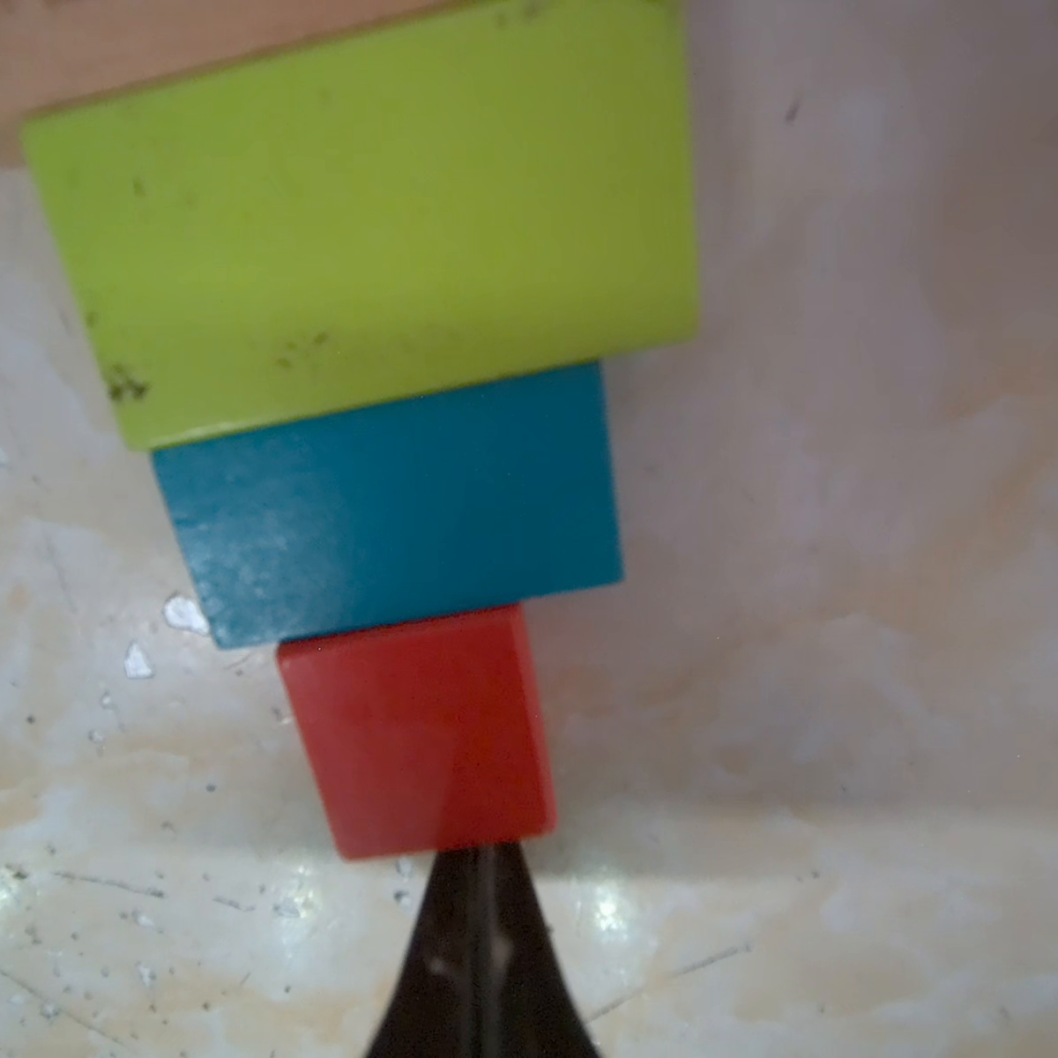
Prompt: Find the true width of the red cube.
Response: 3.0 centimetres

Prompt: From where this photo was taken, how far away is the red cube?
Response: 7.3 centimetres

